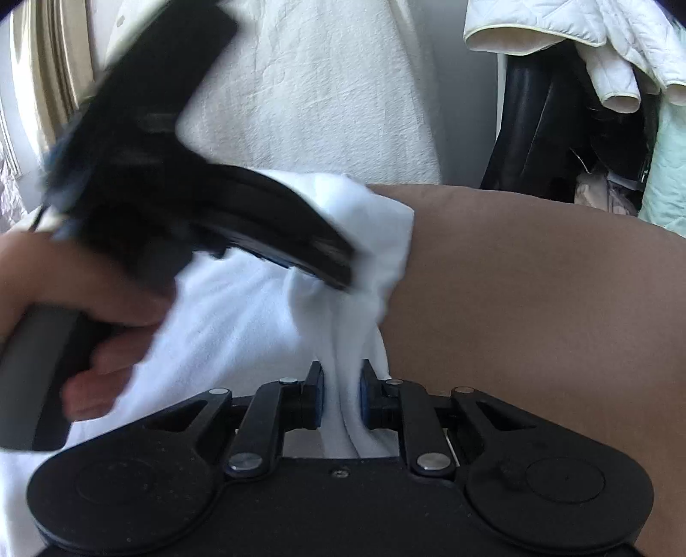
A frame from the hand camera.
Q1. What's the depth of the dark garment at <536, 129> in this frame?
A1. ~452 mm

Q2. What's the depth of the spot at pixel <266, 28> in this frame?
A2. ~415 mm

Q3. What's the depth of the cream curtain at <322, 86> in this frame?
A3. ~457 mm

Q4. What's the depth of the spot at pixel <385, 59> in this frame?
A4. ~413 mm

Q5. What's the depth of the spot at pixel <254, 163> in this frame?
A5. ~546 mm

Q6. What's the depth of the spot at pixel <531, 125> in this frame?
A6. ~454 mm

